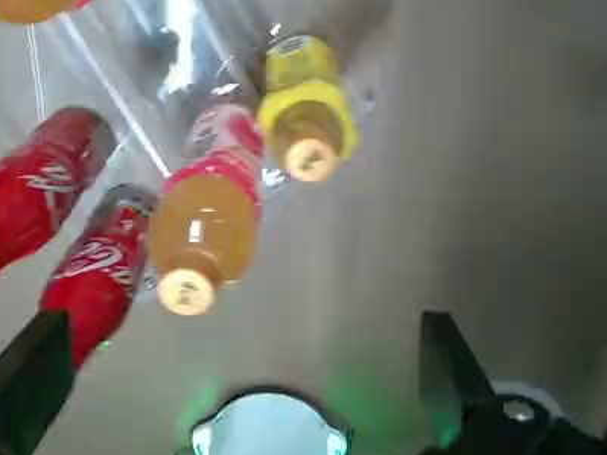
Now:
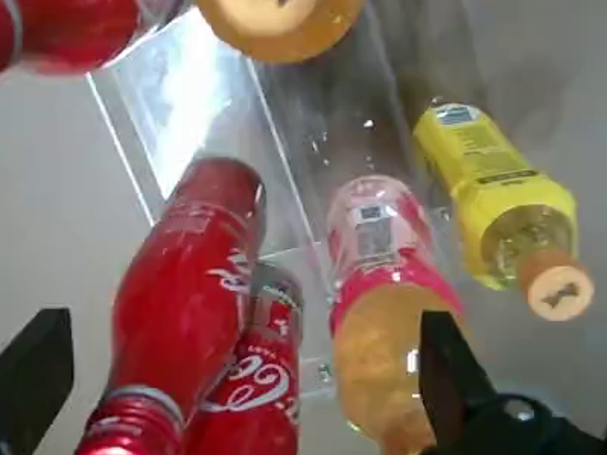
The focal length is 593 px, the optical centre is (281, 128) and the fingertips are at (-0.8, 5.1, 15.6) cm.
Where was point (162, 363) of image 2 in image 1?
out of view
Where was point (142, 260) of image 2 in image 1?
out of view
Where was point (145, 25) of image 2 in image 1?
out of view
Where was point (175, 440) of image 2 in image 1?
out of view
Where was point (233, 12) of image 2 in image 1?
out of view
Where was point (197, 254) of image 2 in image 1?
[15, 168]
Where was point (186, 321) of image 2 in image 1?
[0, 208]
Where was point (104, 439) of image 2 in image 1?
out of view
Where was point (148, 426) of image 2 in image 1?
out of view
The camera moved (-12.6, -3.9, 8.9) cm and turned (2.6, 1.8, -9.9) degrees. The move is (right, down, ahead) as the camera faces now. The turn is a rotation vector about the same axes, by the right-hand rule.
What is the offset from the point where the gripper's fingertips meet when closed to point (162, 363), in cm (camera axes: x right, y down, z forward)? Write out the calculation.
Same point in image 1: out of view, so can't triangulate
Depth by eye ≈ 18.9 cm
Right of the camera = (x - centre x) × depth / focal length = (162 - 281) × 18.9 / 593 = -3.8 cm
Down from the camera = (y - centre y) × depth / focal length = (363 - 128) × 18.9 / 593 = 7.5 cm
Offset = (right, down, depth) - fingertips = (-3.8, 7.5, 18.9) - (-0.8, 5.1, 15.6) = (-3.0, 2.4, 3.3) cm
Is that point where the fingertips would close? no
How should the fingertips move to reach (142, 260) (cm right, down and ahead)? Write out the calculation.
Same point in image 1: out of view, so can't triangulate
Depth by eye ≈ 23.1 cm
Right of the camera = (x - centre x) × depth / focal length = (142 - 281) × 23.1 / 593 = -5.4 cm
Down from the camera = (y - centre y) × depth / focal length = (260 - 128) × 23.1 / 593 = 5.1 cm
Offset = (right, down, depth) - fingertips = (-5.4, 5.1, 23.1) - (-0.8, 5.1, 15.6) = (-4.6, 0.0, 7.5) cm
Is that point where the fingertips would close? no
